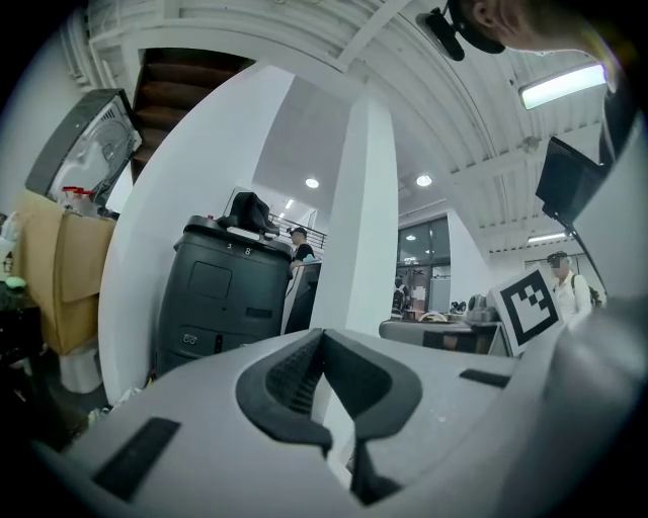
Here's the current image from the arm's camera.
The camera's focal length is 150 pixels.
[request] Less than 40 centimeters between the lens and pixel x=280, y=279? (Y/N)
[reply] N.
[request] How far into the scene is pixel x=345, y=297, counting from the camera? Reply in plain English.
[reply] From the lens, pixel x=345, y=297 is about 45.9 centimeters away.
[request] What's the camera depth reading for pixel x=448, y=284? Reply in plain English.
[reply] The picture puts pixel x=448, y=284 at a depth of 447.0 centimeters.
